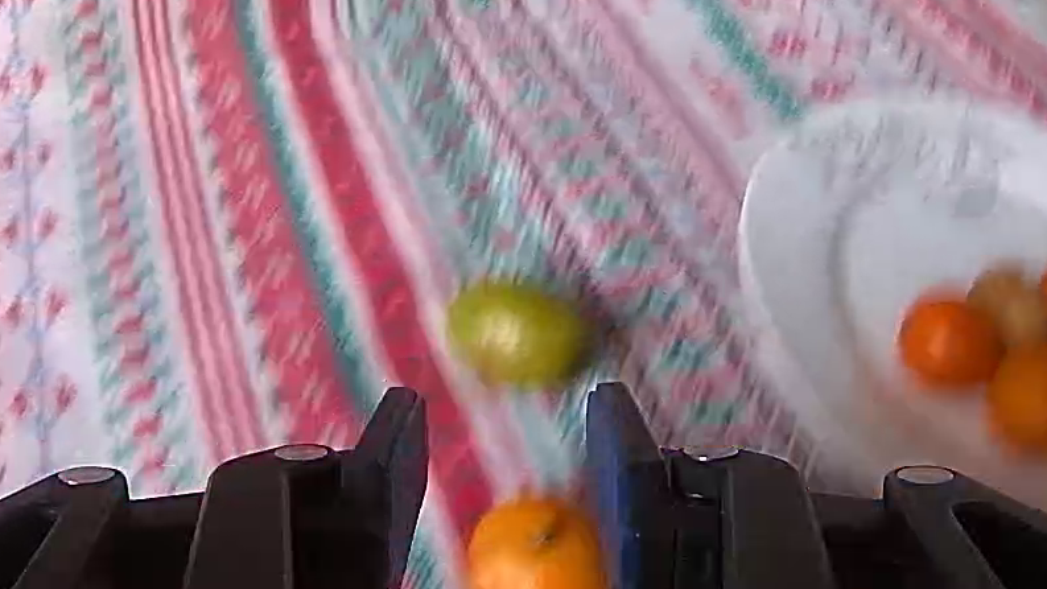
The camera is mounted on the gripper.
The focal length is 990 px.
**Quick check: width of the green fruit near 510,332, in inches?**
Around 1.0 in

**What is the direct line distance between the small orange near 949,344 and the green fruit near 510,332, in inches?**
Around 4.8 in

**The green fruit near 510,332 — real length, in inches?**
Around 1.5 in

